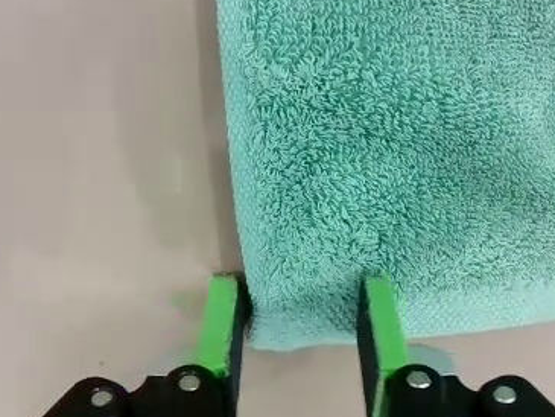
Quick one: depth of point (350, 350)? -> ~16.9 centimetres
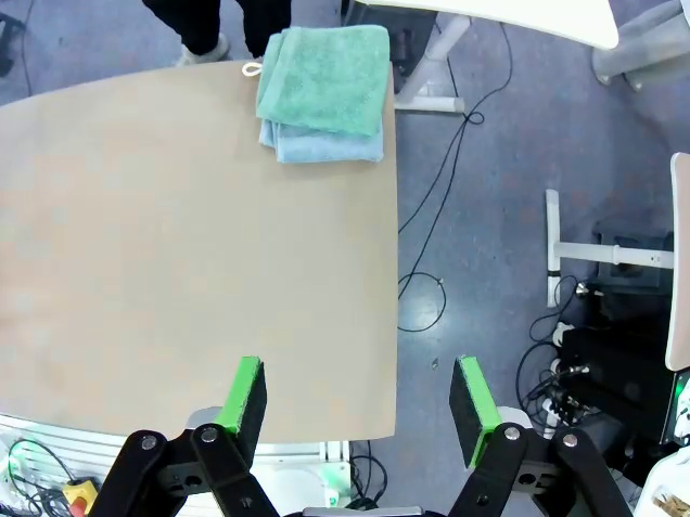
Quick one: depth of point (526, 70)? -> ~149.0 centimetres
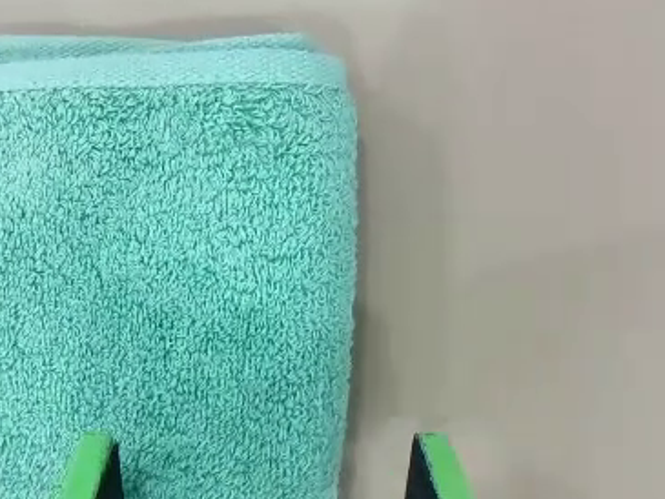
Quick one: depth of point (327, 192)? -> ~14.8 centimetres
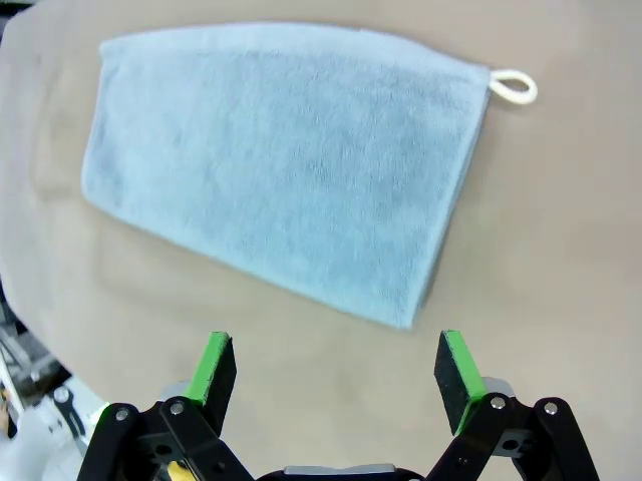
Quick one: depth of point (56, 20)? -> ~32.4 centimetres
